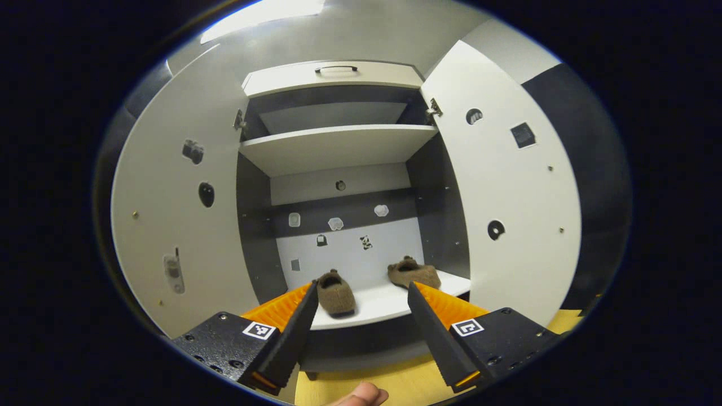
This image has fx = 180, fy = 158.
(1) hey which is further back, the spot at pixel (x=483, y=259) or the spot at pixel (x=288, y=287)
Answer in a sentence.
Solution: Between the spot at pixel (x=483, y=259) and the spot at pixel (x=288, y=287), the greater distance from the camera belongs to the spot at pixel (x=288, y=287).
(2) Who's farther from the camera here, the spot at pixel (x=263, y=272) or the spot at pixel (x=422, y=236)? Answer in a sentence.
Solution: Comparing the spot at pixel (x=263, y=272) with the spot at pixel (x=422, y=236), the object at greater depth is the spot at pixel (x=422, y=236).
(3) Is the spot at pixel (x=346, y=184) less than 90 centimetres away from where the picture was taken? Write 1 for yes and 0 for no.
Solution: 1
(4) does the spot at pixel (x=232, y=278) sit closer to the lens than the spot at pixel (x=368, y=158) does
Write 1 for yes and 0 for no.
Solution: 1
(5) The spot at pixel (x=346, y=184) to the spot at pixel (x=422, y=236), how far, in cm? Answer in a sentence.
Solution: Taking depth into account, the spot at pixel (x=346, y=184) and the spot at pixel (x=422, y=236) are 32.0 centimetres apart.
